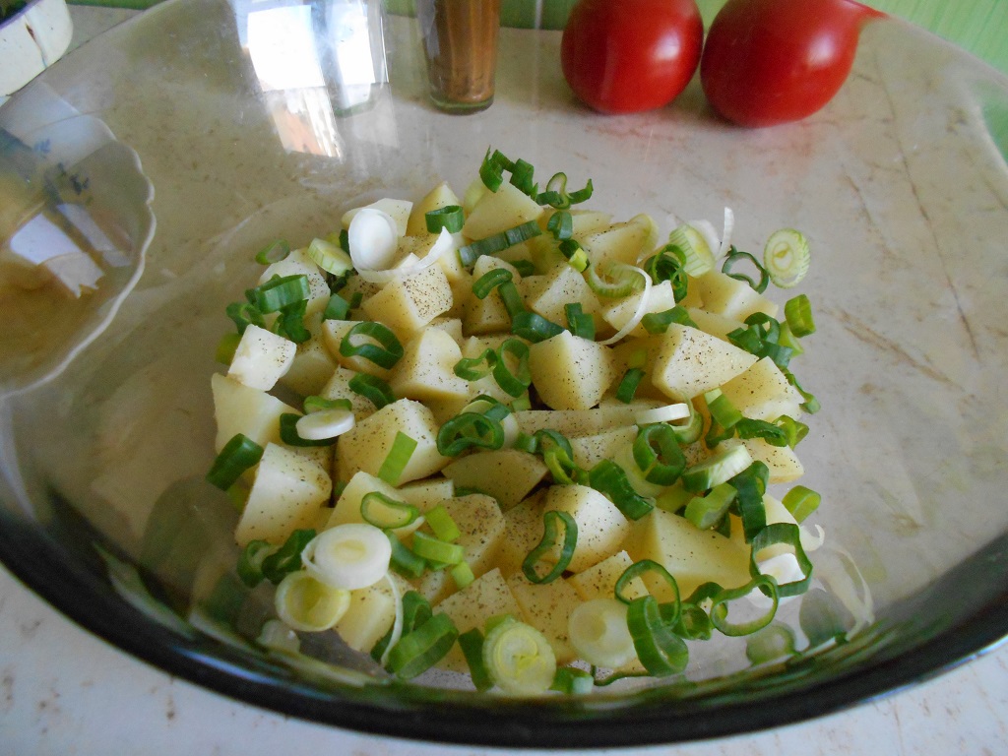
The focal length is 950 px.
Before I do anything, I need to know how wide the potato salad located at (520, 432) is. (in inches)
Somewhere near 5.8 in.
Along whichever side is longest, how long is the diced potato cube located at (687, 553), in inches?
That's around 1.2 in.
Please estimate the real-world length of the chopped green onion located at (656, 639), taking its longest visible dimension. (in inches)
About 0.7 in, I think.
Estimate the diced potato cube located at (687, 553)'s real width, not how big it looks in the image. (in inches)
Just about 0.7 in.
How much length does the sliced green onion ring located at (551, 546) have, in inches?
0.7 in or so.
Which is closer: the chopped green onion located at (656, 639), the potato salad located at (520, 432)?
The chopped green onion, by the look of it.
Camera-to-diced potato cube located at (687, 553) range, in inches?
I'd say 9.0 in.
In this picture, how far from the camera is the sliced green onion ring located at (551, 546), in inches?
8.7 in.
